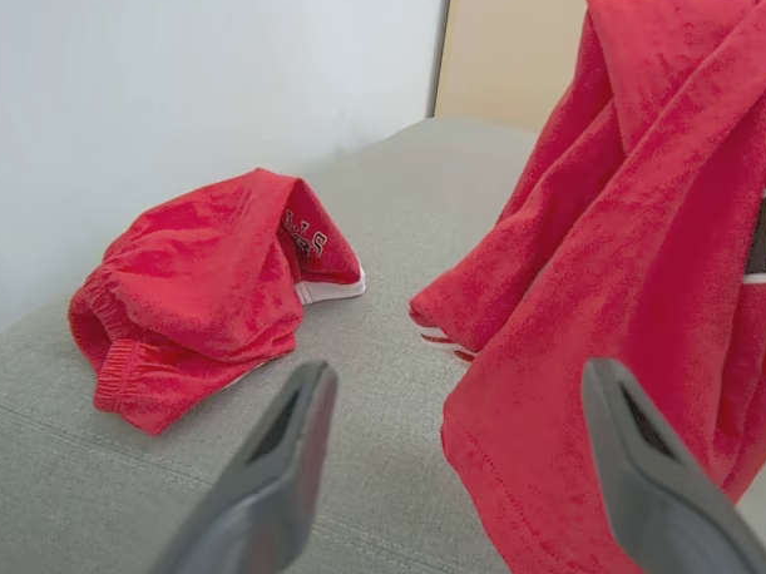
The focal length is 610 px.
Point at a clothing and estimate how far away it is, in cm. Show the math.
Location: (233, 255)
Edges: (90, 361), (326, 213)
Span in the image = sqrt((326 - 90)^2 + (361 - 213)^2) = 279 px
Real span: about 18.4 cm
Distance from the camera = focal length * real span / span in the image = 610 * 18.4 / 279 = 40.2 cm
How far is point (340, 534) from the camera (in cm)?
34.4
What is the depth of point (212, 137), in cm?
77.2
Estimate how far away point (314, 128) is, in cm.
100.5
